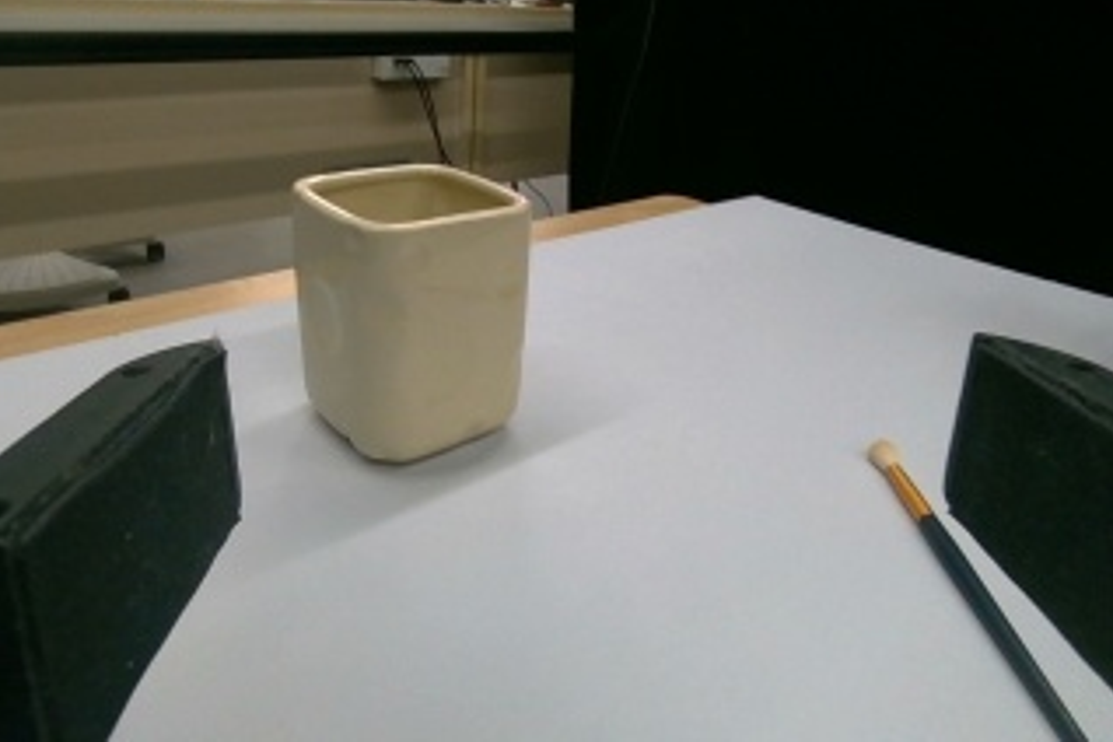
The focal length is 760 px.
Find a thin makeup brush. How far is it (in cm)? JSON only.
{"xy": [883, 456], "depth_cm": 33.9}
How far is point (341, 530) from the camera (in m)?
0.29
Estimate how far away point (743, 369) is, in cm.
42.3
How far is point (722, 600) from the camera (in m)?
0.26
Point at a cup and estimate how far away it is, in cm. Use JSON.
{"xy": [411, 229], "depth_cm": 27.6}
